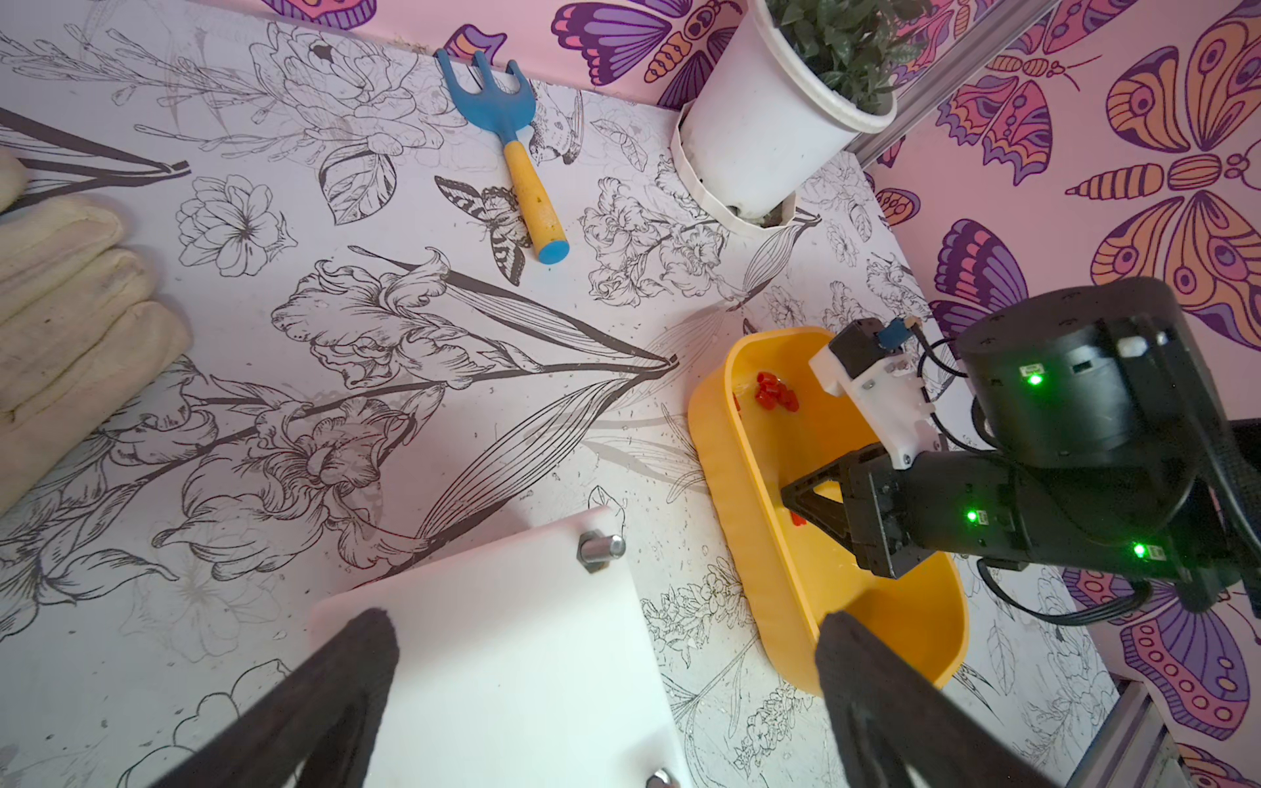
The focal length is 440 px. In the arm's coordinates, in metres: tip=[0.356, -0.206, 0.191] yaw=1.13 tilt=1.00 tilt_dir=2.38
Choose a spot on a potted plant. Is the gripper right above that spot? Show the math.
Potted plant: pixel (798, 88)
Spot straight below the gripper: (520, 630)
Error right in the image ≈ 0.185 m
Error up in the image ≈ 0.358 m
Image right, in the arm's axes = (cos(yaw), sin(yaw)) = (cos(1.13), sin(1.13)) = (0.427, 0.904)
Image up, in the arm's axes = (-sin(yaw), cos(yaw)) = (-0.904, 0.427)
Move = error right × image right + error up × image up = 0.185 × (0.427, 0.904) + 0.358 × (-0.904, 0.427) = (-0.245, 0.320) m
New position = tip + move = (0.356, -0.206) + (-0.245, 0.320) = (0.111, 0.114) m
Distance to move = √((-0.245)² + 0.320²) = 0.403 m
Lined up (within 0.02 m)? 0.403 ≥ 0.02, so no
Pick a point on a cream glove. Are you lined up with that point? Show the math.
Cream glove: pixel (89, 340)
Spot straight below the gripper: (520, 630)
Error right in the image ≈ -0.188 m
Error up in the image ≈ 0.112 m
Image right, in the arm's axes = (cos(yaw), sin(yaw)) = (cos(1.13), sin(1.13)) = (0.427, 0.904)
Image up, in the arm's axes = (-sin(yaw), cos(yaw)) = (-0.904, 0.427)
Move = error right × image right + error up × image up = -0.188 × (0.427, 0.904) + 0.112 × (-0.904, 0.427) = (-0.182, -0.122) m
New position = tip + move = (0.356, -0.206) + (-0.182, -0.122) = (0.174, -0.328) m
Distance to move = √((-0.182)² + (-0.122)²) = 0.219 m
Lined up (within 0.02 m)? 0.219 ≥ 0.02, so no
